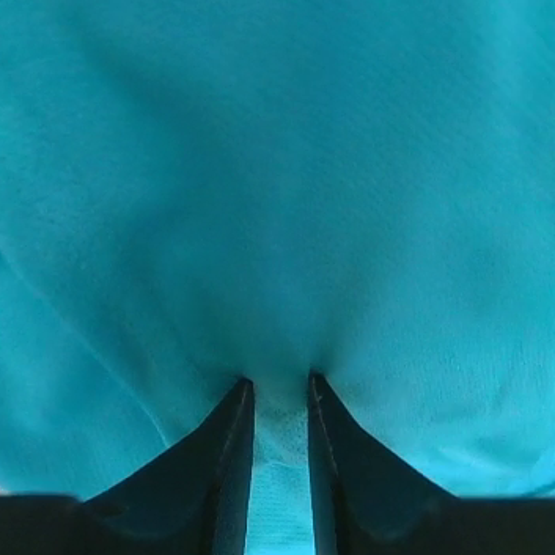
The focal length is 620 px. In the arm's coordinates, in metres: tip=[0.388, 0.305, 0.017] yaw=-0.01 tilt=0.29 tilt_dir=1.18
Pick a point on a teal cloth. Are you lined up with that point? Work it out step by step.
Teal cloth: pixel (112, 172)
Where the gripper would land: (279, 386)
Error right in the image ≈ -0.032 m
Error up in the image ≈ 0.054 m
Image right, in the arm's axes = (cos(yaw), sin(yaw)) = (cos(-0.01), sin(-0.01)) = (1.000, -0.010)
Image up, in the arm's axes = (-sin(yaw), cos(yaw)) = (0.010, 1.000)
Move = error right × image right + error up × image up = -0.032 × (1.000, -0.010) + 0.054 × (0.010, 1.000) = (-0.031, 0.054) m
Goal = tip + move = (0.388, 0.305) + (-0.031, 0.054) = (0.357, 0.359) m
Distance to move = √((-0.031)² + 0.054²) = 0.062 m
Lined up (within 0.02 m)? 0.062 ≥ 0.02, so no
